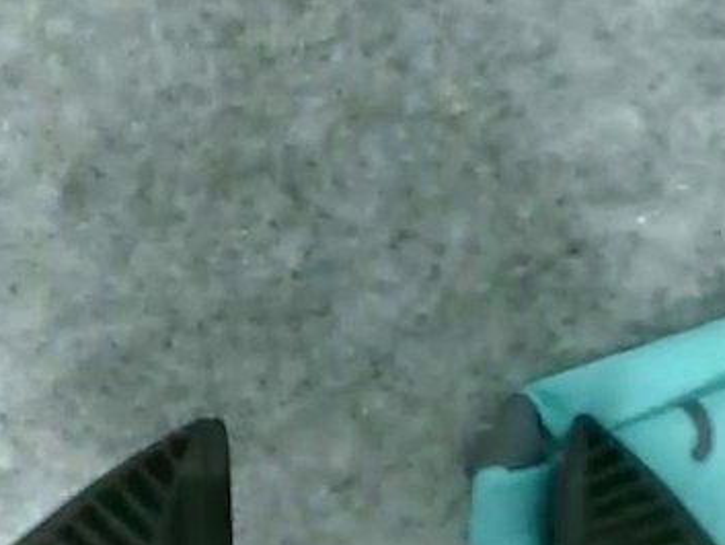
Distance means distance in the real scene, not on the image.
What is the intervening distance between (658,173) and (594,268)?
0.044 ft

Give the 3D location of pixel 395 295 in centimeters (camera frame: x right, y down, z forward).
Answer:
(0.4, 0.3, 11.8)

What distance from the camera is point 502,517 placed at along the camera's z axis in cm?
11.3

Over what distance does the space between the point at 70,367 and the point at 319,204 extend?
0.127ft

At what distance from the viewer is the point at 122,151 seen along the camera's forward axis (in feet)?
0.375

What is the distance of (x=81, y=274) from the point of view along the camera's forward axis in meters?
0.116

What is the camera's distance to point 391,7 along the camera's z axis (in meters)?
0.113

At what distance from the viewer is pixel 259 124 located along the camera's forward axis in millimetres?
114

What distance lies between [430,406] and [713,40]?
2.19 inches

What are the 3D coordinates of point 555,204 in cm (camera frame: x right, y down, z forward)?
(2.4, -0.8, 11.7)

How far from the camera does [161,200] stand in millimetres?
115

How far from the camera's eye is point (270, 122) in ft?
0.375

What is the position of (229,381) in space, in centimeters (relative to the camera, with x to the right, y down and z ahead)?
(-1.7, 1.4, 11.9)

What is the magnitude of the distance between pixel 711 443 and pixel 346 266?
0.157 ft

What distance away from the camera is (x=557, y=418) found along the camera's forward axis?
4.61 inches

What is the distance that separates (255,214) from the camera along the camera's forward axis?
116 millimetres

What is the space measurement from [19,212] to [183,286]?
2.3 centimetres

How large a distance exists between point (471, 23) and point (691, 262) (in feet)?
0.131
